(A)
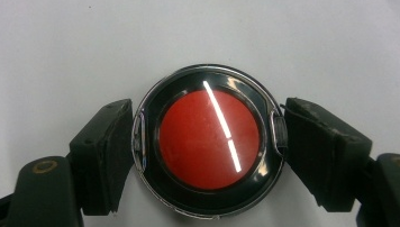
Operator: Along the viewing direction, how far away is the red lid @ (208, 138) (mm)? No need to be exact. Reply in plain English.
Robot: From where the picture was taken, the red lid @ (208, 138) is about 83mm away.
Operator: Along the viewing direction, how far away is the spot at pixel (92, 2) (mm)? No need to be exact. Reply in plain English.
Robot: The photo places the spot at pixel (92, 2) at a depth of 120mm.
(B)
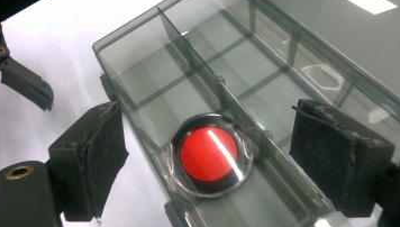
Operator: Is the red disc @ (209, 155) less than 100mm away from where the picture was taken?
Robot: no
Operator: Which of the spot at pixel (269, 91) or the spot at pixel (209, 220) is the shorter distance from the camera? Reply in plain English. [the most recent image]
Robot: Between the spot at pixel (269, 91) and the spot at pixel (209, 220), the lens is nearest to the spot at pixel (209, 220).
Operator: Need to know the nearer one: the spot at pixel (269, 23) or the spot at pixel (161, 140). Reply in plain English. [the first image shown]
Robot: When the spot at pixel (269, 23) and the spot at pixel (161, 140) are compared by distance to the camera, the closer is the spot at pixel (161, 140).
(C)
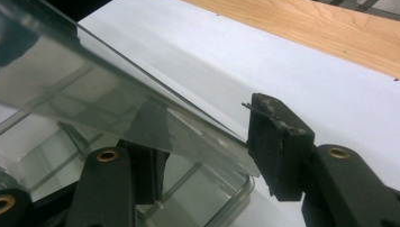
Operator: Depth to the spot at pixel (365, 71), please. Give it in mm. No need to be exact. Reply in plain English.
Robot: From the lens, the spot at pixel (365, 71) is about 211mm away.
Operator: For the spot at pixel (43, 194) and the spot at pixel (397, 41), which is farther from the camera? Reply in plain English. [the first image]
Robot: Comparing the spot at pixel (397, 41) and the spot at pixel (43, 194), the more distant object is the spot at pixel (397, 41).
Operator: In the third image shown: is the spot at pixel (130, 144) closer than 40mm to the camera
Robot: no
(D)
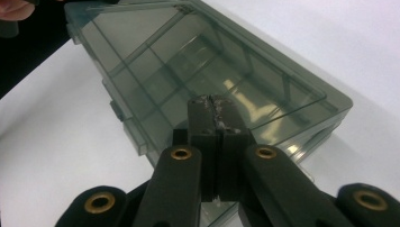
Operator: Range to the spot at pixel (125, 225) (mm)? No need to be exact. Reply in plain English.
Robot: The estimated depth of the spot at pixel (125, 225) from the camera is 56mm.
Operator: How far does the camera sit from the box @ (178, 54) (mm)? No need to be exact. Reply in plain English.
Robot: The box @ (178, 54) lies at roughly 300mm from the camera.
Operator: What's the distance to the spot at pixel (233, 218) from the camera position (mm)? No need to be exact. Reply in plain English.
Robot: The spot at pixel (233, 218) has a depth from the camera of 198mm.
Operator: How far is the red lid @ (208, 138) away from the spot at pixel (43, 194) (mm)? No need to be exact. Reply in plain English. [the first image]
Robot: A straight line from the red lid @ (208, 138) to the spot at pixel (43, 194) would be 49mm long.
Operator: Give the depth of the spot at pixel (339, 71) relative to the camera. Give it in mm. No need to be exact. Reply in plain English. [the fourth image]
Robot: The spot at pixel (339, 71) has a depth from the camera of 223mm.
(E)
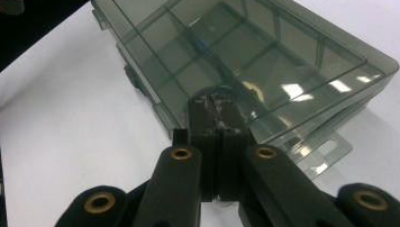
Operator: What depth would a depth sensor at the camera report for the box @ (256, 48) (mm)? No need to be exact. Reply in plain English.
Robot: The camera depth at the box @ (256, 48) is 242mm.
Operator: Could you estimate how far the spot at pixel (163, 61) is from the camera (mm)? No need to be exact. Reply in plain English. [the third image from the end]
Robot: The photo places the spot at pixel (163, 61) at a depth of 281mm.
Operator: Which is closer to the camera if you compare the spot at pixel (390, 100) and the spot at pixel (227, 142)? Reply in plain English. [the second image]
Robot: Looking at the spot at pixel (390, 100) and the spot at pixel (227, 142), the camera sits closer to the spot at pixel (390, 100).
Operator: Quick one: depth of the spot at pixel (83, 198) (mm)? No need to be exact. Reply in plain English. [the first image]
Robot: The spot at pixel (83, 198) has a depth from the camera of 65mm.
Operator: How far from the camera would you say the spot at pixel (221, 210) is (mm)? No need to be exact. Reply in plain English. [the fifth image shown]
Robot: From the lens, the spot at pixel (221, 210) is about 187mm away.
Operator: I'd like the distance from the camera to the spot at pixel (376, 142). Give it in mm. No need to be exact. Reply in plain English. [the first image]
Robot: The spot at pixel (376, 142) has a depth from the camera of 106mm.
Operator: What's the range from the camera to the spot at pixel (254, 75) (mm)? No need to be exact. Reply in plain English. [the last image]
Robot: The depth of the spot at pixel (254, 75) is 230mm.
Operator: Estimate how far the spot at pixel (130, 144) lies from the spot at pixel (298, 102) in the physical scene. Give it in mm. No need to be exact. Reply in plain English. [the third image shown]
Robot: In the real scene, the spot at pixel (298, 102) and the spot at pixel (130, 144) are separated by 166mm, point to point.
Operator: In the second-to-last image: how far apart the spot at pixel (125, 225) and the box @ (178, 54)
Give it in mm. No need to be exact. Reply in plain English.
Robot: The segment joining the spot at pixel (125, 225) and the box @ (178, 54) has a length of 263mm.
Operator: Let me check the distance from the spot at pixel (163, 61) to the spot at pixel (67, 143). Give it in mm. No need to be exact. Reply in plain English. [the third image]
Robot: From the spot at pixel (163, 61) to the spot at pixel (67, 143) it is 134mm.
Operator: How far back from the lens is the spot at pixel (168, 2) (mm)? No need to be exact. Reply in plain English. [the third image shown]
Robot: The spot at pixel (168, 2) has a depth from the camera of 364mm.
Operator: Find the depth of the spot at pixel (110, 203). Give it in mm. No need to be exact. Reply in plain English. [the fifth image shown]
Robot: From the look of it, the spot at pixel (110, 203) is 59mm from the camera.
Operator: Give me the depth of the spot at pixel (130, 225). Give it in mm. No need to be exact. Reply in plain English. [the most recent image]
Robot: The spot at pixel (130, 225) has a depth from the camera of 60mm.
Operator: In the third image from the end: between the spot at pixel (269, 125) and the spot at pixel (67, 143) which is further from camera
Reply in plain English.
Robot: Looking at the spot at pixel (269, 125) and the spot at pixel (67, 143), the one further back is the spot at pixel (67, 143).
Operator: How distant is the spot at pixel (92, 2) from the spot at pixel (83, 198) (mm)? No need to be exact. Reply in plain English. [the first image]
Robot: The distance separating the spot at pixel (83, 198) and the spot at pixel (92, 2) is roughly 97mm.
